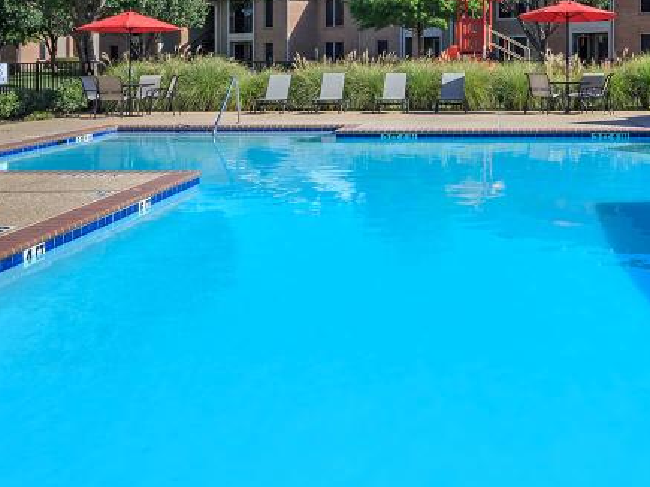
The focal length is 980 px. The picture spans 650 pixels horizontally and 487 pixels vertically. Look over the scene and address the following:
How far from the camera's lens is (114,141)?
1805 centimetres

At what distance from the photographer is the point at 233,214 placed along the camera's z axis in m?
10.3

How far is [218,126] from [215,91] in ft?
13.9

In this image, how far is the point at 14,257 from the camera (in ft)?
23.4

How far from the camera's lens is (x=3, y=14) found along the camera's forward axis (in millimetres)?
37510

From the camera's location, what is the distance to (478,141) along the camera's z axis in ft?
55.9

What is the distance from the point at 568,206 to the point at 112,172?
5.78 meters

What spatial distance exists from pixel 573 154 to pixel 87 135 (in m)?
8.68

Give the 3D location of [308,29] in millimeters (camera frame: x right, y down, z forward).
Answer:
(-845, -10984, 49409)

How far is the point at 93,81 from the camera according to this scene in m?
21.4

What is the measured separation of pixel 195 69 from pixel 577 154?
10963 millimetres

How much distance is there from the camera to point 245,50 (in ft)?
170

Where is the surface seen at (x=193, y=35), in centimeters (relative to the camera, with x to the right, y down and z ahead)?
(-708, -1125, 5232)

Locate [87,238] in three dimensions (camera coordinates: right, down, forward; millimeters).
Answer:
(-2009, -66, 8535)

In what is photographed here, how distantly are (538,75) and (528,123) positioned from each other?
9.85ft

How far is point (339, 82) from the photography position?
867 inches

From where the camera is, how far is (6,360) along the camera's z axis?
220 inches
